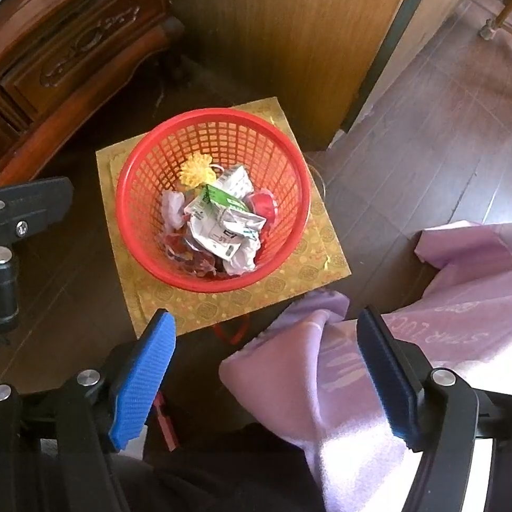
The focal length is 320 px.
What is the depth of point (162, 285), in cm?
48.4
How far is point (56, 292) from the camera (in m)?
0.63
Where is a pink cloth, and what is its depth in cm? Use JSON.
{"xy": [299, 383], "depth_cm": 20.8}
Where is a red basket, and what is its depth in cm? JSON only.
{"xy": [232, 136], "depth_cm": 40.3}
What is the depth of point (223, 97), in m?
0.77
